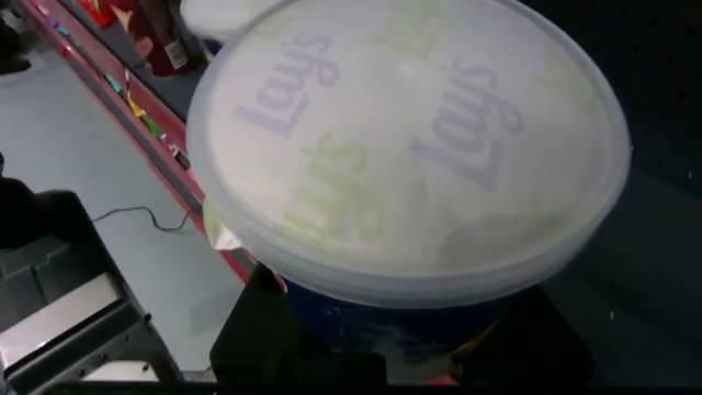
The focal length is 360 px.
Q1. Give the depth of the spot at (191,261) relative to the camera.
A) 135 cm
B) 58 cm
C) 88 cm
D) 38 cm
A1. A) 135 cm

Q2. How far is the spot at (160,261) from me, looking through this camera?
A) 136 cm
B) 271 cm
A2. A) 136 cm

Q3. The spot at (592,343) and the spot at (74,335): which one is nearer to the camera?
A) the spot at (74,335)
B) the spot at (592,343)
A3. B) the spot at (592,343)

